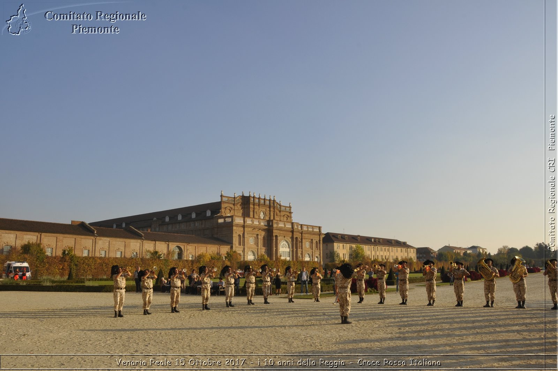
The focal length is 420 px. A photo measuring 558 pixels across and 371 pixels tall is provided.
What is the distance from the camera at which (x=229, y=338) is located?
1004 centimetres

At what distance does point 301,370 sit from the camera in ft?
23.6

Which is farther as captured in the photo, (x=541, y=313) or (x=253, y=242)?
(x=253, y=242)

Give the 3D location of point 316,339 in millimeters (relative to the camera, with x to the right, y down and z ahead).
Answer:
(887, 3605, 9859)

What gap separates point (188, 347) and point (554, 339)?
27.4 ft

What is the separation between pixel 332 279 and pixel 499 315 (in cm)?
2339

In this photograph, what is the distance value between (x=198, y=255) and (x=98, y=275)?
18.6 meters

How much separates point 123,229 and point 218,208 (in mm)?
20640

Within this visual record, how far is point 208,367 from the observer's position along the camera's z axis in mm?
7434

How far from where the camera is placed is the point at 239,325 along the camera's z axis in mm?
12156

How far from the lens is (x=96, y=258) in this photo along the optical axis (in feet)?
140

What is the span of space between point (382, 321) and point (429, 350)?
412cm

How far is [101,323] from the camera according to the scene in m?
12.8

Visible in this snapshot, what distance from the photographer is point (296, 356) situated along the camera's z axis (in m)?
8.18

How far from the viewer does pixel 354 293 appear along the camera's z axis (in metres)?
25.7

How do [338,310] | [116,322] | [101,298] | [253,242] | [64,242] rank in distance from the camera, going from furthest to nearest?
[253,242], [64,242], [101,298], [338,310], [116,322]

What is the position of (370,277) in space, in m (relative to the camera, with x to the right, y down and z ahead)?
(5.88, 5.91, 26.92)

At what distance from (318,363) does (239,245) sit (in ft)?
215

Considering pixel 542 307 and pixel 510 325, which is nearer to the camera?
pixel 510 325

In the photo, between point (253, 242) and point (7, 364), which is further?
point (253, 242)

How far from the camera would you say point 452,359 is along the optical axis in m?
7.89

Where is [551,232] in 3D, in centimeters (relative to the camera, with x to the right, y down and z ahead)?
(611, 106, 942)

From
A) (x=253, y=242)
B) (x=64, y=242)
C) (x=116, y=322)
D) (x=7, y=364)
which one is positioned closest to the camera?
(x=7, y=364)
